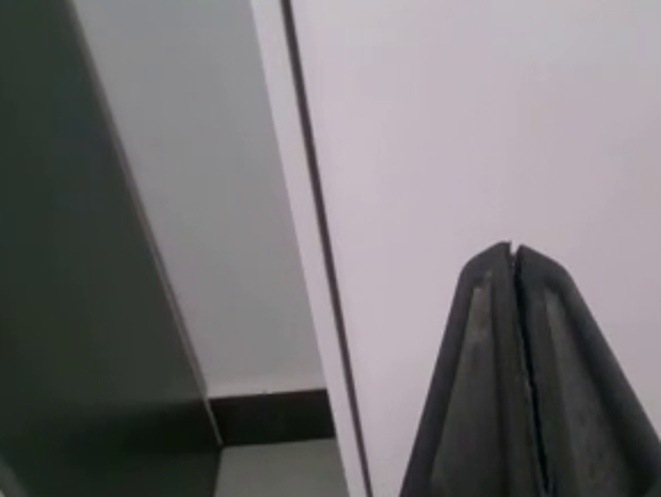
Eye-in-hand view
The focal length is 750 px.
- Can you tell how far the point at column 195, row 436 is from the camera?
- Looks like 692 millimetres.
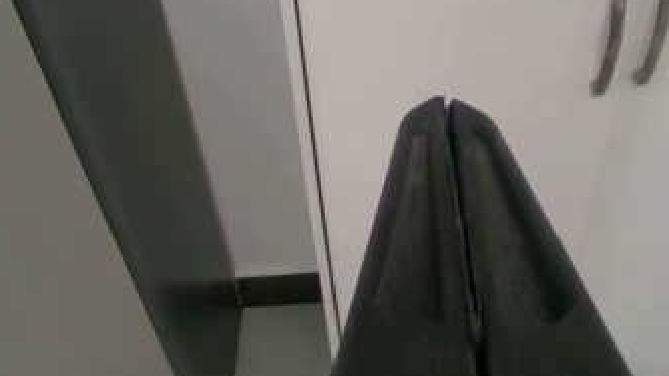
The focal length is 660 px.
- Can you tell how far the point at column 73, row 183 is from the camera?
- Looks like 564 millimetres.
